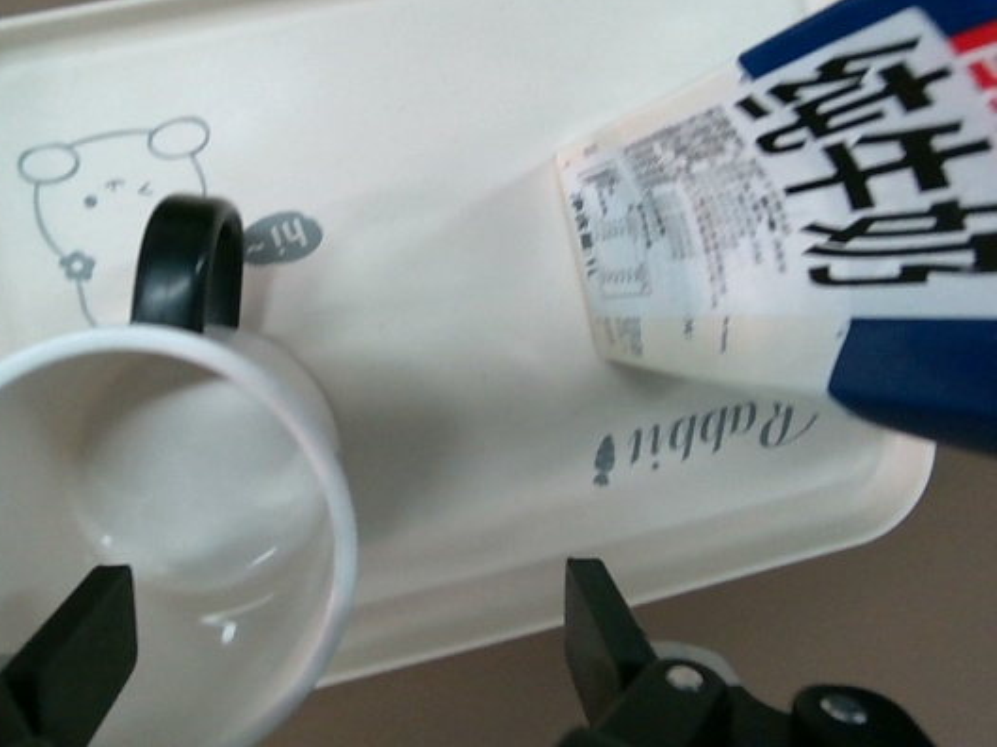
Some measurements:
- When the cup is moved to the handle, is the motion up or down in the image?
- Up.
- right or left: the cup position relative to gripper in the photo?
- Left.
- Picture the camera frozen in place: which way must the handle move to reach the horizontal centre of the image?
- Right.
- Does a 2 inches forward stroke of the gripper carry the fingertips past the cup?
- No.
